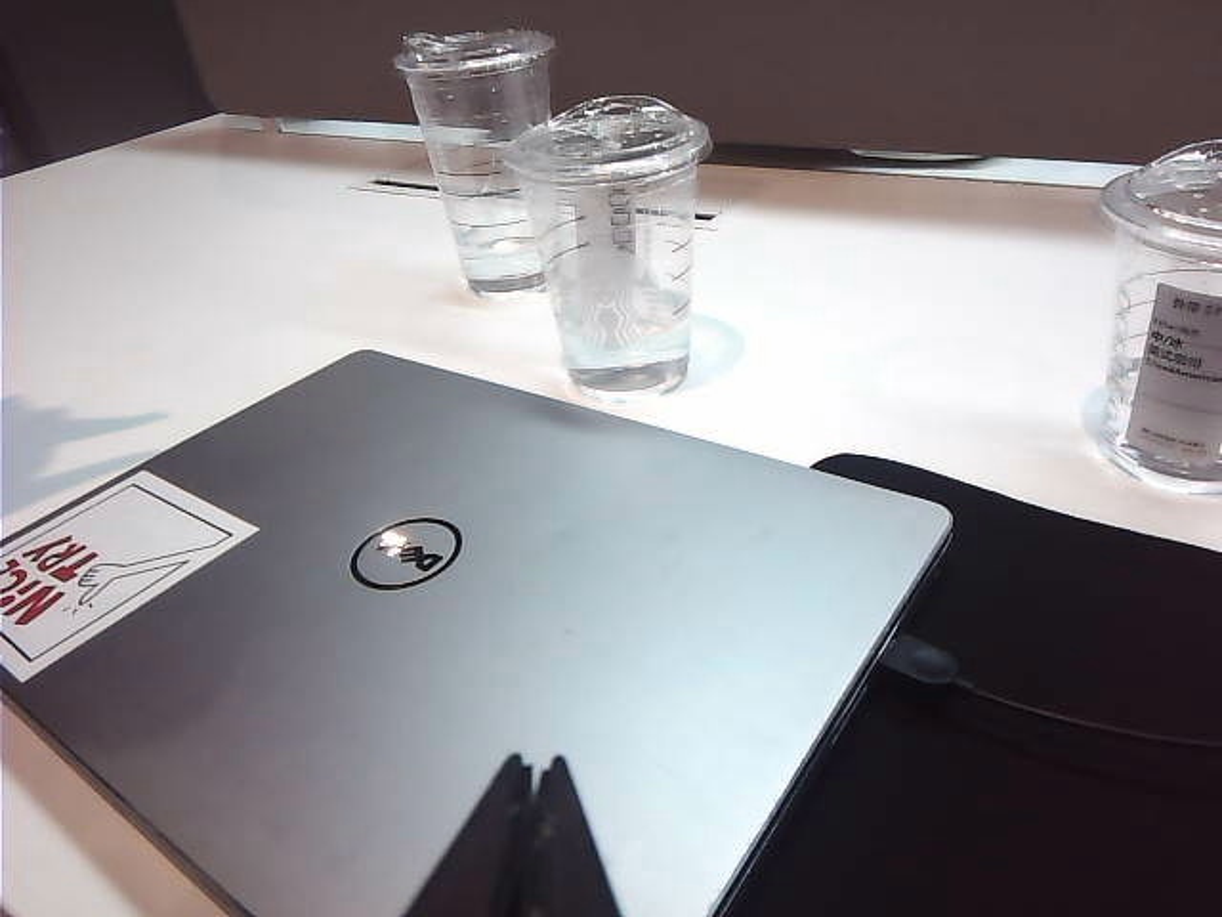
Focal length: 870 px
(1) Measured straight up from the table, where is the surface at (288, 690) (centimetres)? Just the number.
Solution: 2.2
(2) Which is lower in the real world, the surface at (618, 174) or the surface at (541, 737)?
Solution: surface at (541, 737)
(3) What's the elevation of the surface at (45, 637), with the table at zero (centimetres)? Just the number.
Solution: 2.1
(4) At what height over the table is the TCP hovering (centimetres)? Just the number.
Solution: 13.5
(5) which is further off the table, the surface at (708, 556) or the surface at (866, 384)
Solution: surface at (708, 556)
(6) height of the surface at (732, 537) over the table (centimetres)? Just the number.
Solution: 2.5
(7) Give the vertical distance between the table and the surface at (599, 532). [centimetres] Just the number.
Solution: 2.4
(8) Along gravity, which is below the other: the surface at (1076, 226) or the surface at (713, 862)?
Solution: surface at (1076, 226)
